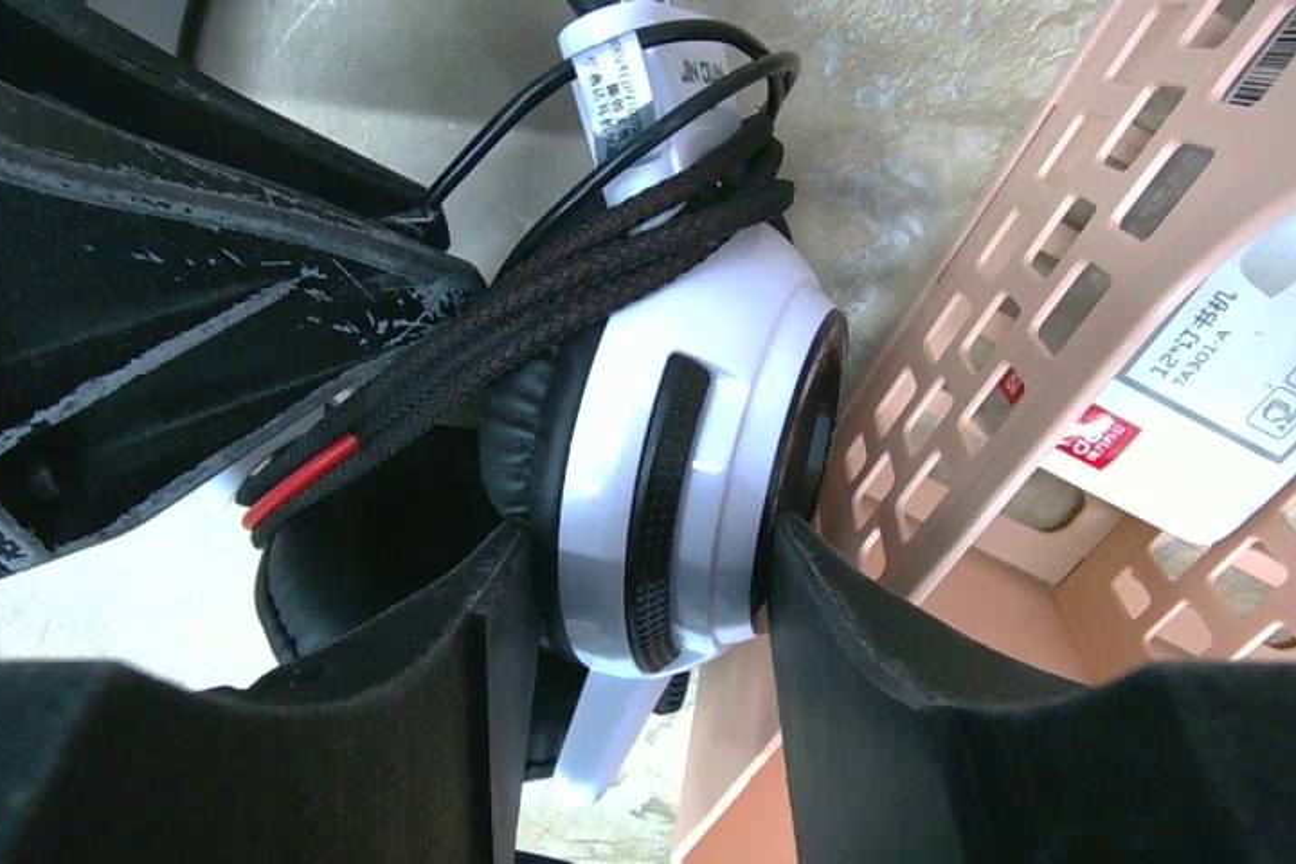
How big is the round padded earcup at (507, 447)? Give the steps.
True size ≈ 2.5 cm
Opposite edges: (497, 510), (521, 364)
Size in the image = √((521 - 497)² + (510 - 364)²) = 148 px
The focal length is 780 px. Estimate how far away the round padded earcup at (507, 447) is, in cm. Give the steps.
Distance = focal length × true size / size in the image = 780 × 2.5 / 148 = 13.2 cm
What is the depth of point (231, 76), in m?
0.194
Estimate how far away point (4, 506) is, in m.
0.105
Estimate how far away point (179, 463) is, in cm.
12.2
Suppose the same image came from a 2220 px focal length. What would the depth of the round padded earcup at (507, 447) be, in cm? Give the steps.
Distance = focal length × true size / size in the image = 2220 × 2.5 / 148 = 37.5 cm
